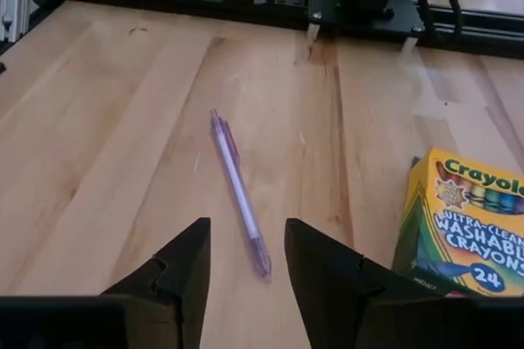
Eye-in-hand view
**Question:** sideways offset the crayon box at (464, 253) vs gripper
(Unit: centimetres) Leave out the unit. Count right as positive.
**Answer:** +11.9

**Question:** Along the gripper's pointing direction, would the crayon box lie beyond a 3 cm advance?
**Answer:** yes

**Question:** Ignoring left-right and up-down, how far ahead of the fingers along the gripper's axis is the translucent pink-purple pen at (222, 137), in centimetres? Leave out the unit.
**Answer:** 14.7

